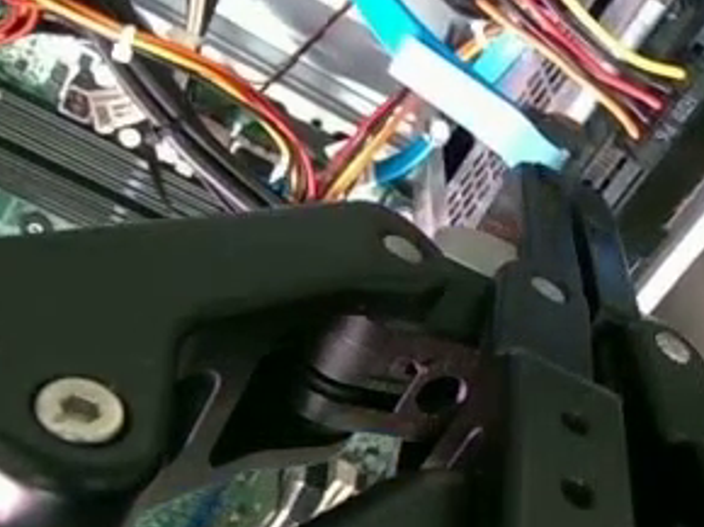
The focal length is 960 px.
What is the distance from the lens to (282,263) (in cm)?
10.2

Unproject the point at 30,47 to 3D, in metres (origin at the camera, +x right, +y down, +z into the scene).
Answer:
(-0.106, -0.072, 0.338)

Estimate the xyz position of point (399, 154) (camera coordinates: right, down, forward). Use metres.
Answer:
(0.015, -0.034, 0.300)

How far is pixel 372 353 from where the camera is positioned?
116 millimetres

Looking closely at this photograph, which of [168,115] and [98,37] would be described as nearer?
[98,37]

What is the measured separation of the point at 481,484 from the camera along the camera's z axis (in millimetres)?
85

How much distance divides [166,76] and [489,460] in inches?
8.33

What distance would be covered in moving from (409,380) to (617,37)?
4.46 inches

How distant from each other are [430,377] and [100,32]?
16.3 cm

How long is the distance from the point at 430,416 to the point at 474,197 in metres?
0.14

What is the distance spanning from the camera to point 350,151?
29.3 cm

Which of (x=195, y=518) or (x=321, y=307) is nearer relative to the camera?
(x=321, y=307)

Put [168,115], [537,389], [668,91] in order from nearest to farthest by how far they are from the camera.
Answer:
[537,389], [668,91], [168,115]

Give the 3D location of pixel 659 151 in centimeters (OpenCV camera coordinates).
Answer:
(6.2, -2.3, 19.0)

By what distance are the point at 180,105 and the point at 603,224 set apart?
0.16m

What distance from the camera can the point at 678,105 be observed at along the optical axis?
18.4cm

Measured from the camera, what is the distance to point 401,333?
0.381 ft

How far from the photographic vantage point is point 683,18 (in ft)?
0.65

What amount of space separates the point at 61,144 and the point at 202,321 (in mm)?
277

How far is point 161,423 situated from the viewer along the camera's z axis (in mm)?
76

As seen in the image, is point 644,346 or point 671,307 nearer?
point 644,346

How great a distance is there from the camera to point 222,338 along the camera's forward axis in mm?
94

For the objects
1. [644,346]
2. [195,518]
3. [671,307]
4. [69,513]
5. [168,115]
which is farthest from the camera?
[195,518]
